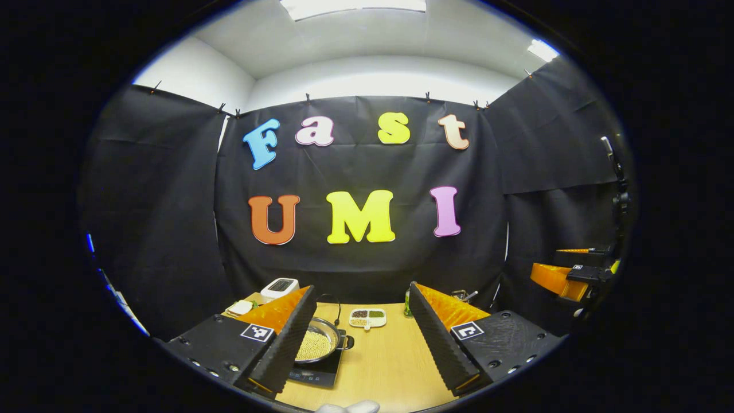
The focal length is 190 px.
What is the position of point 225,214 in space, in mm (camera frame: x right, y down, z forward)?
(-830, 25, 847)

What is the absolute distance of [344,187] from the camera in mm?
890

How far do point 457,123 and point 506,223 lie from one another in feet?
2.486

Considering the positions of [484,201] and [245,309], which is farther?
[484,201]

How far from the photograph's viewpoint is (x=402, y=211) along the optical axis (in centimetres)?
88.4

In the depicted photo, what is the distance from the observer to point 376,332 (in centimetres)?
53.7

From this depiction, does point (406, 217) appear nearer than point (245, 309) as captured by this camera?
No

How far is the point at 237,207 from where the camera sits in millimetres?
859

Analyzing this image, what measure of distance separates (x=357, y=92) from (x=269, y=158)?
737mm

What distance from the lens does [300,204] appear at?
877 mm

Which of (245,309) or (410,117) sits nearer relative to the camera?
(245,309)

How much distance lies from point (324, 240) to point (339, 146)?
553mm

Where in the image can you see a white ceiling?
(367, 35)

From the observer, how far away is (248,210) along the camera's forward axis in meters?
0.864

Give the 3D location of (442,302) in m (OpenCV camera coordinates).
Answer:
(0.051, 0.070, 0.100)

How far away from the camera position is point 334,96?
3.158 feet

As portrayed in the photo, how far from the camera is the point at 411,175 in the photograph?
35.40 inches

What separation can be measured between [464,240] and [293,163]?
1020 mm
